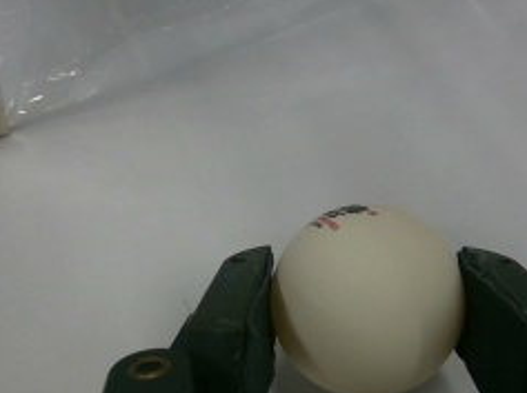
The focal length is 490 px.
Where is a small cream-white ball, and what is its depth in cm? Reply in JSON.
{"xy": [368, 298], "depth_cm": 7.1}
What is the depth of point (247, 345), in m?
0.067
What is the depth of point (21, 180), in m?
0.130
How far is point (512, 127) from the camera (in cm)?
14.8
